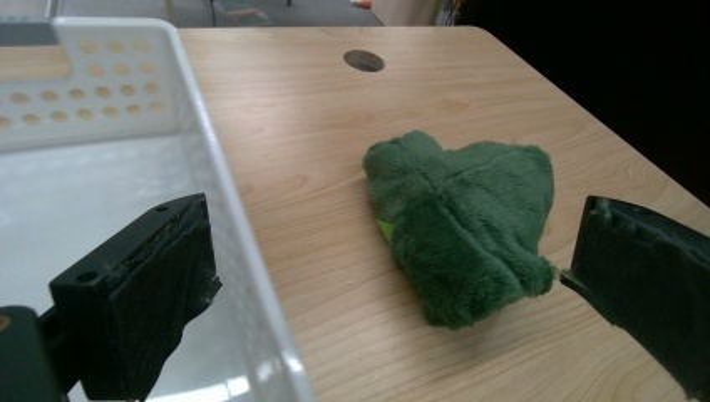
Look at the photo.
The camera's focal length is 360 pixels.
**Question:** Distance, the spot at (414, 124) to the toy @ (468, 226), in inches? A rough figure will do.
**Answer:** approx. 7 inches

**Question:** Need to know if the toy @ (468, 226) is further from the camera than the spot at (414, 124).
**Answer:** nope

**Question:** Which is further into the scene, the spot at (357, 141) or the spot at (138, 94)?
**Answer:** the spot at (357, 141)

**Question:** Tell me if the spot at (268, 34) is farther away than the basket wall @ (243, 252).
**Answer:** yep

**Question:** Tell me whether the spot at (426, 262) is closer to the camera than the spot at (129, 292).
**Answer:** nope

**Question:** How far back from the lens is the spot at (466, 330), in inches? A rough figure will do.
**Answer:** approx. 9 inches

